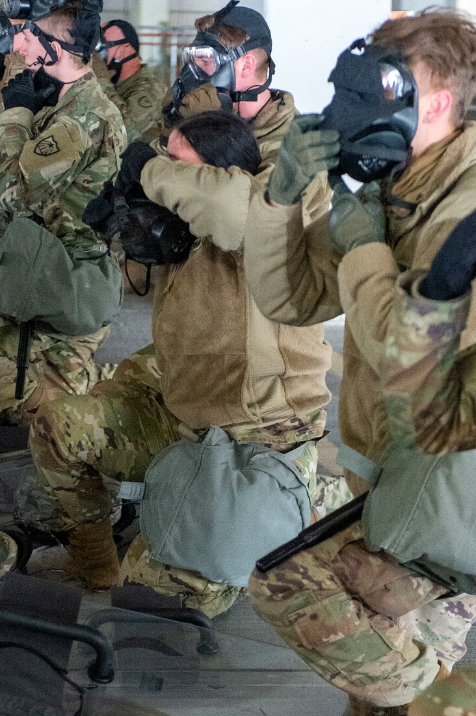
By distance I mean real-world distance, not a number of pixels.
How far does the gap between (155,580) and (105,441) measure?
1.48 ft

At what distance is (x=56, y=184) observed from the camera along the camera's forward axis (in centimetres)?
478

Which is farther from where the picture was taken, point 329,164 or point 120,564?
point 120,564

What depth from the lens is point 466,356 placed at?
8.19 ft

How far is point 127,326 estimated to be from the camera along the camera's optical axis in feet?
26.6

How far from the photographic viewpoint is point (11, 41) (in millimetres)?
5398

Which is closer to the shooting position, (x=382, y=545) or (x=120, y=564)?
(x=382, y=545)

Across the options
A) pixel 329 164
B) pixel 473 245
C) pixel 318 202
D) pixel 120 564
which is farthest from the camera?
pixel 120 564

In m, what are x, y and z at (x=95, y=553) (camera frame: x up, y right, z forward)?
(-0.59, -0.43, 4.16)

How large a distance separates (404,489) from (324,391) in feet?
3.30

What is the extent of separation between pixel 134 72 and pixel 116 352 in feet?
5.35

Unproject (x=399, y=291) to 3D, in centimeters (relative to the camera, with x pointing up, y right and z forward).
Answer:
(11, 28, 240)

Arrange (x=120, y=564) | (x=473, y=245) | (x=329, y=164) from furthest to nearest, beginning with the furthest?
(x=120, y=564) > (x=329, y=164) > (x=473, y=245)

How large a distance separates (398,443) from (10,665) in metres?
0.92

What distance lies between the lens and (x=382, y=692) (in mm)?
2967

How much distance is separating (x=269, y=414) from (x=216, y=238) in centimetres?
49

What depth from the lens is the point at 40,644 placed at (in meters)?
2.89

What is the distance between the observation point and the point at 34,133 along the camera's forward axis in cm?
503

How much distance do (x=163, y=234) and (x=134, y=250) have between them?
10 cm

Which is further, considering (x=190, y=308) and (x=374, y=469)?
(x=190, y=308)

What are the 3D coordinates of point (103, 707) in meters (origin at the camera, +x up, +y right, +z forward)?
(-0.74, -0.28, 2.89)

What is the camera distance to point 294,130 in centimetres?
277

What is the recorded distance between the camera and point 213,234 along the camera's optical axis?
137 inches
